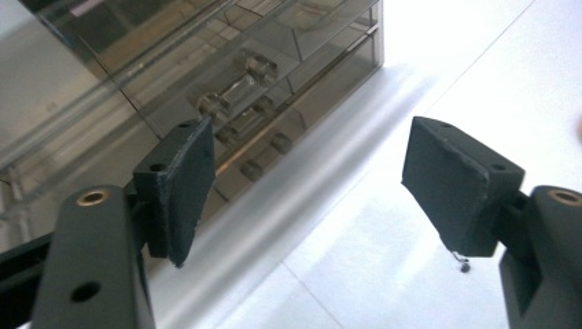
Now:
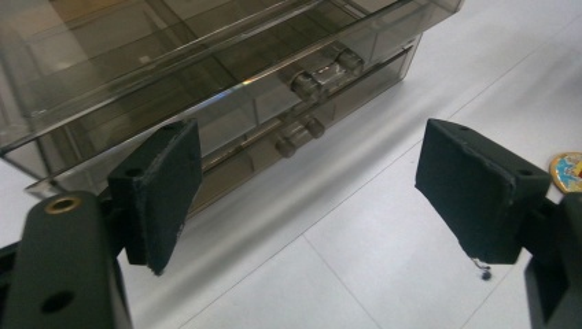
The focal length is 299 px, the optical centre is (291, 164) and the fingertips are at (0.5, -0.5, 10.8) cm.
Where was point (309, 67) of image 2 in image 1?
[218, 86]
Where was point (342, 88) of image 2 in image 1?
[298, 93]
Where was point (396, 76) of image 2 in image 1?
[372, 64]
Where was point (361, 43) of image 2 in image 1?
[280, 43]
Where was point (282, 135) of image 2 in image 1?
[246, 157]
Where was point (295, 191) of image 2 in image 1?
[272, 214]
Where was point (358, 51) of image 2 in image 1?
[270, 53]
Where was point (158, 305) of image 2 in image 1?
out of view
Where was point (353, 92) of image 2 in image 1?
[319, 94]
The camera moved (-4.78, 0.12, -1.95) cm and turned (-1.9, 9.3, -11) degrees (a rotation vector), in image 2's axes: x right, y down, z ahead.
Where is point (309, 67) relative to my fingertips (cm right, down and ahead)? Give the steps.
Match in image 1: (218, 86)
Lens distortion: small
With the camera's turn undone = (218, 86) rotated by (1.9, -9.3, 11) degrees = (182, 53)
Parallax in x = 182 − 309 = -127 px
Pixels from centre = 182 − 291 = -109 px
Depth = (focal length × move right − pixels from centre × move ahead) ÷ parallax = (299 × (-4.78) − (-109) × (-1.95)) ÷ (-127) = (-1429.22 − 212.55) ÷ (-127) = -1641.77 ÷ (-127) = 12.9 cm
Right of the camera = (x − centre x) × depth ÷ focal length = (309 − 291) × 12.9 ÷ 299 = 0.8 cm
Down from the camera = (y − centre y) × depth ÷ focal length = (67 − 164) × 12.9 ÷ 299 = -4.2 cm
From the fingertips = (right, down, depth) − fingertips = (0.8, -4.2, 12.9) − (0.5, -0.5, 10.8) = (0.3, -3.7, 2.1) cm
Would the fingertips close on that exact spot? no
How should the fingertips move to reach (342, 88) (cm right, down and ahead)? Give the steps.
Match in image 1: (298, 93)
Lens distortion: small
With the camera's turn undone = (298, 93) rotated by (1.9, -9.3, 11) degrees = (264, 80)
Parallax in x = 264 − 342 = -78 px
Pixels from centre = 264 − 291 = -27 px
Depth = (focal length × move right − pixels from centre × move ahead) ÷ parallax = (299 × (-4.78) − (-27) × (-1.95)) ÷ (-78) = (-1429.22 − 52.65) ÷ (-78) = -1481.87 ÷ (-78) = 19.0 cm
Right of the camera = (x − centre x) × depth ÷ focal length = (342 − 291) × 19.0 ÷ 299 = 3.2 cm
Down from the camera = (y − centre y) × depth ÷ focal length = (88 − 164) × 19.0 ÷ 299 = -4.8 cm
From the fingertips = (right, down, depth) − fingertips = (3.2, -4.8, 19.0) − (0.5, -0.5, 10.8) = (2.7, -4.3, 8.2) cm
Would the fingertips close on that exact spot? no
